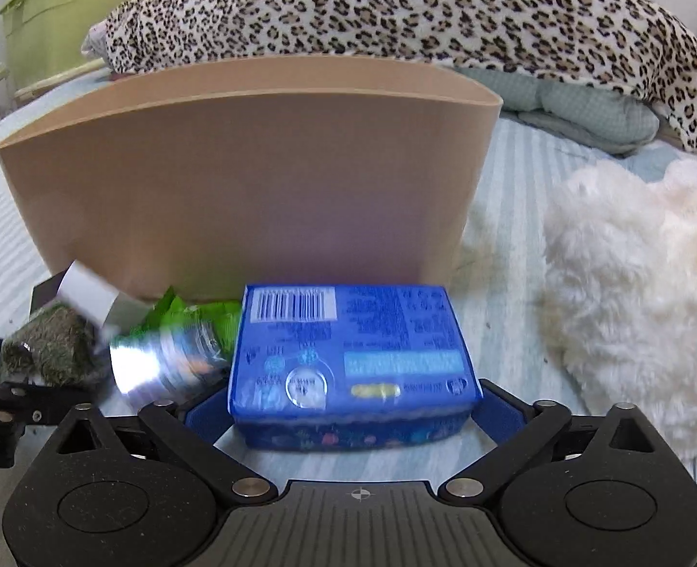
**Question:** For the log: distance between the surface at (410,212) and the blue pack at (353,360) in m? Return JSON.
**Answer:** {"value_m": 0.070}

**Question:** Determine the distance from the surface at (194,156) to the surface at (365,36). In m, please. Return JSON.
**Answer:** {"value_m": 0.559}

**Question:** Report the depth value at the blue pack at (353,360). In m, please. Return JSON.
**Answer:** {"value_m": 0.136}

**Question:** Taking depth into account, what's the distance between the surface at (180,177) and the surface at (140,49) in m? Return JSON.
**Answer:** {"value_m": 0.889}

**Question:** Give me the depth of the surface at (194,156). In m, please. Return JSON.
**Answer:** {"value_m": 0.133}

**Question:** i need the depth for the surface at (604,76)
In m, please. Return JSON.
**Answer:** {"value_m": 0.404}

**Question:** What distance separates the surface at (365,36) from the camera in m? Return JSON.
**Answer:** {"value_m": 0.531}

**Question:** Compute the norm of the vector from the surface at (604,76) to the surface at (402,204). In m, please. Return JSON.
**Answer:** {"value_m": 0.550}

